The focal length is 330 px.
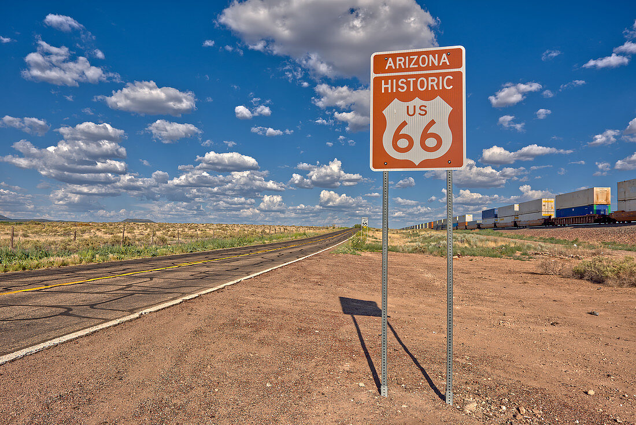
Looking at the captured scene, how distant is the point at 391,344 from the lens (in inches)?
204

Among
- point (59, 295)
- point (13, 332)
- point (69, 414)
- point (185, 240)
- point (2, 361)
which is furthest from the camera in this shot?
point (185, 240)

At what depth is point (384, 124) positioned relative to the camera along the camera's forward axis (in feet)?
12.5

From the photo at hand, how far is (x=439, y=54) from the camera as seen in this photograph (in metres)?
3.77

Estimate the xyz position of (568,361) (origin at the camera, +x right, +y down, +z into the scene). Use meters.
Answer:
(3.54, 2.11, 4.60)

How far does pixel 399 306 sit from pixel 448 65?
5843 millimetres

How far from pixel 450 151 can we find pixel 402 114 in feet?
2.27

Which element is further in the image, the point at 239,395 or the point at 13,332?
the point at 13,332

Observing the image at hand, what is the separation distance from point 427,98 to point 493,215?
85626 mm

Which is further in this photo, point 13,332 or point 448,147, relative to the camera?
point 13,332

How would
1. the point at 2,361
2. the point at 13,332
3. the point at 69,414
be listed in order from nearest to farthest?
the point at 69,414 < the point at 2,361 < the point at 13,332

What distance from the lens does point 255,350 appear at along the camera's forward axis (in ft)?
15.5

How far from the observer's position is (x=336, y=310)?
7.37 meters

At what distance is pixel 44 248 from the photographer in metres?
24.4

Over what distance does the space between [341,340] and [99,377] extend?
3310mm

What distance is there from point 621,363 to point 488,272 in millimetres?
11705

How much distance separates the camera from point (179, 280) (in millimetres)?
11062

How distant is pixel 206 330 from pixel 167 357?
1149 millimetres

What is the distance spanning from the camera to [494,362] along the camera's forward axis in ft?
14.9

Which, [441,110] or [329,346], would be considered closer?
[441,110]

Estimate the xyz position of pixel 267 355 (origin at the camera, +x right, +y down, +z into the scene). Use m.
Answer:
(-0.70, 2.01, 4.57)

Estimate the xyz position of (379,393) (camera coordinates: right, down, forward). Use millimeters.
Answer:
(682, 2004, 3602)

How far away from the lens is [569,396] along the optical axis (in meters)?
3.63
